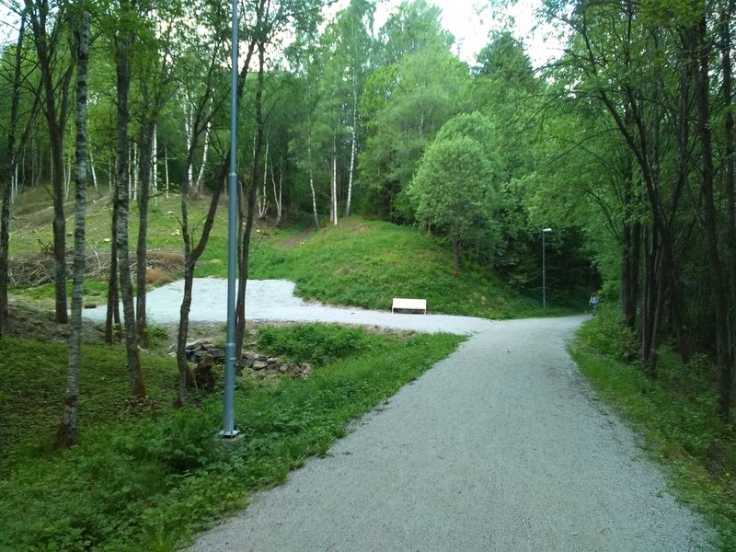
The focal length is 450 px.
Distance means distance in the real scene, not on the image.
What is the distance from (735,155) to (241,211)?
9604mm

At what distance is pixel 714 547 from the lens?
3.30 m

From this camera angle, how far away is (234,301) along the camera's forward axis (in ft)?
18.5

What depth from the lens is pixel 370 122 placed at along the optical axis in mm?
36531

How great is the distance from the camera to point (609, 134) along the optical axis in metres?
12.6

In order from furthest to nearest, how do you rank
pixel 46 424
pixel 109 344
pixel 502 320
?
pixel 502 320 → pixel 109 344 → pixel 46 424

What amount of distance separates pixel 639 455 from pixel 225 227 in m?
36.1

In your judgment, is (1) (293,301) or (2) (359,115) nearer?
(1) (293,301)

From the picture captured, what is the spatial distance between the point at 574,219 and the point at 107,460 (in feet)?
57.7

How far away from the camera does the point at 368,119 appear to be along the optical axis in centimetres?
3841

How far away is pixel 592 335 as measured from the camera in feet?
56.7

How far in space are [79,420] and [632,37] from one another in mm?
11992

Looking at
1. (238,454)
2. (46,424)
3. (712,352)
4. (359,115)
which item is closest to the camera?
(238,454)

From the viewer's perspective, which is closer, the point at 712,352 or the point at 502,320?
the point at 712,352

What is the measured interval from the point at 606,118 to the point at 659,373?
22.4ft

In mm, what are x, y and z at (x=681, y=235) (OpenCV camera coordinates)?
(8516, -1113, 12312)

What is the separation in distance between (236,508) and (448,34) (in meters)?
43.7

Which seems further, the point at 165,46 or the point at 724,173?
the point at 724,173

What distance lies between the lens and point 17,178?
42844mm

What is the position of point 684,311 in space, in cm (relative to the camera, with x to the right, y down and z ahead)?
(1084, 121, 1549)

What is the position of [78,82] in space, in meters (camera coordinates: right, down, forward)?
(-3.76, -2.51, 5.88)

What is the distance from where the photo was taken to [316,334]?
14656 mm

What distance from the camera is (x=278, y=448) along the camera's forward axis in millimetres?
5168
